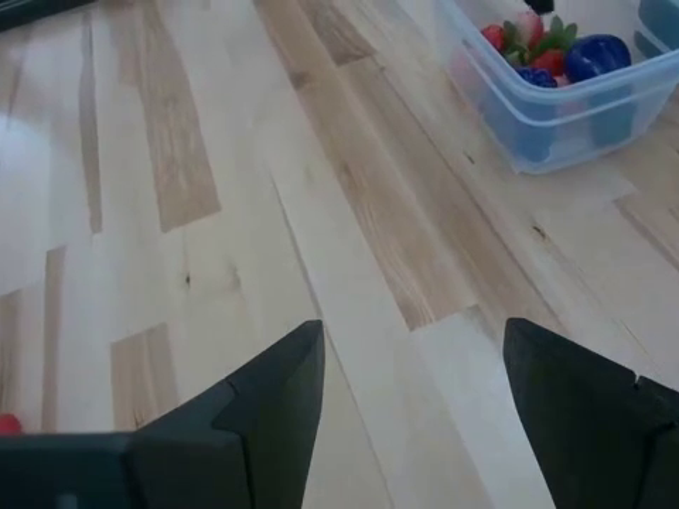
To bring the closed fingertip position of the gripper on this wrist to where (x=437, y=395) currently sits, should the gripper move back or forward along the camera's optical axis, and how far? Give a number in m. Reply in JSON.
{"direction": "forward", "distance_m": 0.136}

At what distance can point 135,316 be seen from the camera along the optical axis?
0.311 meters

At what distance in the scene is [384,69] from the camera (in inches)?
15.89

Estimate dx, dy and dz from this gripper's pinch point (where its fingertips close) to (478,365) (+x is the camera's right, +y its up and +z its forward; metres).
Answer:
(0.058, -0.042, 0.140)

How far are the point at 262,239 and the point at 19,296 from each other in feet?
0.586

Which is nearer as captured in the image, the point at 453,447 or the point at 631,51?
the point at 453,447

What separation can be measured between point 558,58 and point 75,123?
421mm

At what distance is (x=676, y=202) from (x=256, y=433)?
317 mm

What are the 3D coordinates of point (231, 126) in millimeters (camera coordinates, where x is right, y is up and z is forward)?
(-91, 109, 399)

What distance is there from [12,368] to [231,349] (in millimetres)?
147

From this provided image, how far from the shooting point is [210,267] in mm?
321

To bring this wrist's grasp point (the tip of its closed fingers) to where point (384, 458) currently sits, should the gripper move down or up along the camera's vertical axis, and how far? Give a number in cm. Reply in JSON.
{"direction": "down", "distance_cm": 8.5}

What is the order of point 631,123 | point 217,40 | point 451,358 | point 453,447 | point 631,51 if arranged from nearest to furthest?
point 453,447 < point 451,358 < point 631,123 < point 631,51 < point 217,40

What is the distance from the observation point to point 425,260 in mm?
291

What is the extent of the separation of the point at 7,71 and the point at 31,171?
18.7cm

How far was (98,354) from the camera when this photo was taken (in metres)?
0.300

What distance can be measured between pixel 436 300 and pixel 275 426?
0.707 ft

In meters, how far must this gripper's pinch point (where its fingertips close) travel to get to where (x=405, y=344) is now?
0.160

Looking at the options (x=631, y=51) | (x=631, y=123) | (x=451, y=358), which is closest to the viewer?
(x=451, y=358)

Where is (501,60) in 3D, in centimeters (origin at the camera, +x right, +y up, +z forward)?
(9.1, 10.9, 25.2)

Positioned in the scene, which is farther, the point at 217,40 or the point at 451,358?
the point at 217,40

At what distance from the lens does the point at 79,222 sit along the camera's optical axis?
37.0 centimetres

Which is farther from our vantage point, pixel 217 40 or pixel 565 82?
pixel 217 40

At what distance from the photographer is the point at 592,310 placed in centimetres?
25.1

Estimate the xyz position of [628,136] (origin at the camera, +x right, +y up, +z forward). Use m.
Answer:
(0.191, 0.078, 0.290)

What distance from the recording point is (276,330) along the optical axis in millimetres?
285

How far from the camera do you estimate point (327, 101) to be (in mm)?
395
